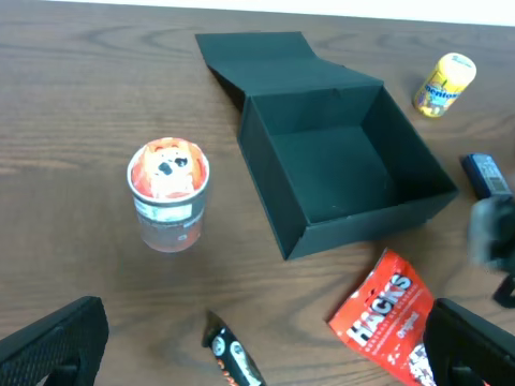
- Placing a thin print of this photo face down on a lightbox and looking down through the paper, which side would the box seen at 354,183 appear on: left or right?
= left
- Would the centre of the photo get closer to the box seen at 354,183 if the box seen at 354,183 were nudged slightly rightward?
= no
